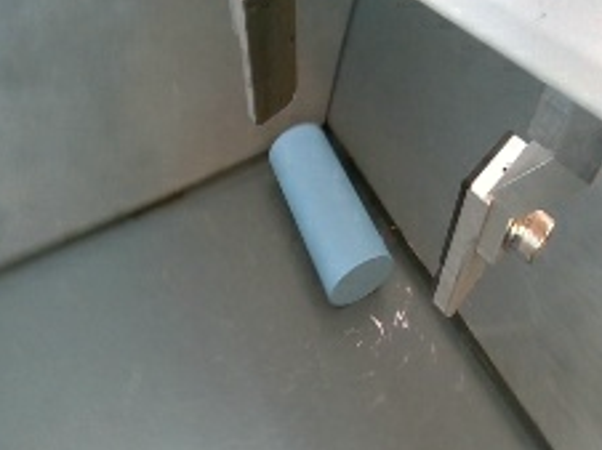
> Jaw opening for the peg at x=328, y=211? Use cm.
roughly 4cm
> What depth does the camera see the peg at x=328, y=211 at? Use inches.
roughly 10in
